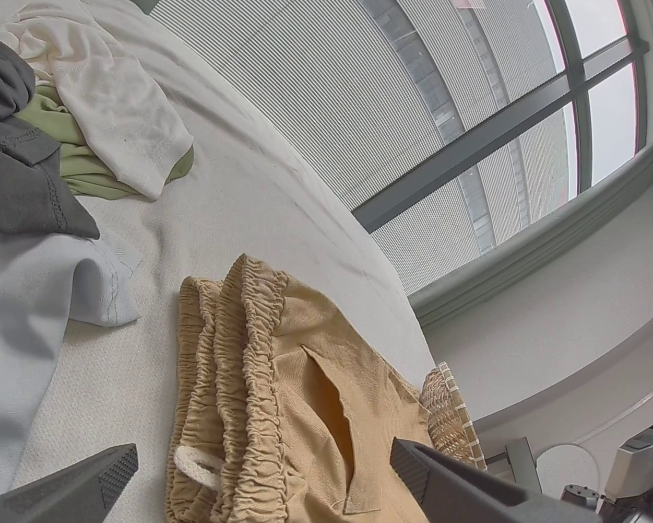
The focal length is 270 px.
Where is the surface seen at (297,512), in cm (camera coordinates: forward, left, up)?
(8.3, 0.6, -10.2)

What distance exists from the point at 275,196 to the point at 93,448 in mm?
401

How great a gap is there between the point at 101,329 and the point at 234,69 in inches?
45.38

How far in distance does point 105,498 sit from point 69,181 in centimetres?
17.5

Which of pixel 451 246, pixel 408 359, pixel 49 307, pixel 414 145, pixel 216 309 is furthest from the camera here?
pixel 451 246

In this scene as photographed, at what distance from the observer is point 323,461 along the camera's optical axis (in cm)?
12.2

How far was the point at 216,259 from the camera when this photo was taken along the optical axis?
8.25 inches

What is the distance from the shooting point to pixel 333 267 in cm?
47.0

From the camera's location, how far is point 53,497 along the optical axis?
0.024 m

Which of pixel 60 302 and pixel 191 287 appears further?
pixel 191 287

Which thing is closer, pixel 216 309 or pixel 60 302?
pixel 60 302

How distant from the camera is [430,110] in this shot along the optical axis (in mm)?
1261

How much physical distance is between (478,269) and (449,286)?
225 millimetres

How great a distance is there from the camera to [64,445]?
5.5cm

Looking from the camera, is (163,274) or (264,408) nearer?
(264,408)

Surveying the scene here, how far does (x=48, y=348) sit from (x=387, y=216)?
147.8 cm

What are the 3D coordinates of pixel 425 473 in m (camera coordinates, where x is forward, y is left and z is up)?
(0.070, -0.035, -0.064)

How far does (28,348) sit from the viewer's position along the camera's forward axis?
0.056m

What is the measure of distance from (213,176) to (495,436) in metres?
2.543

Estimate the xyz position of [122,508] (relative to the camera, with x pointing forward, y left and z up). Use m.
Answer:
(0.058, 0.076, -0.097)

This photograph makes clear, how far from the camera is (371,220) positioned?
1.461m

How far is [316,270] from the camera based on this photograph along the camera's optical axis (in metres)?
0.394

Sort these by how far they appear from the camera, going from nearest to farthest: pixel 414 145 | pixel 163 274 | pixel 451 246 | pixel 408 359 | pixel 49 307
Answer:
pixel 49 307, pixel 163 274, pixel 408 359, pixel 414 145, pixel 451 246
